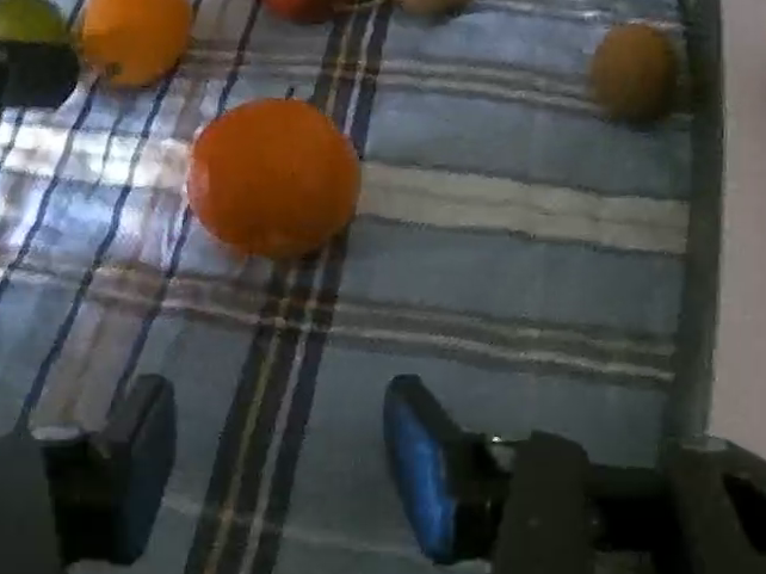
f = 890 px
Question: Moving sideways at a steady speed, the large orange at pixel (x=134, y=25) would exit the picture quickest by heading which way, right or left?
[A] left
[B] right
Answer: A

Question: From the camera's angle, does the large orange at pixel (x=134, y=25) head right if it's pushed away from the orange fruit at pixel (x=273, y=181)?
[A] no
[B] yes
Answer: A

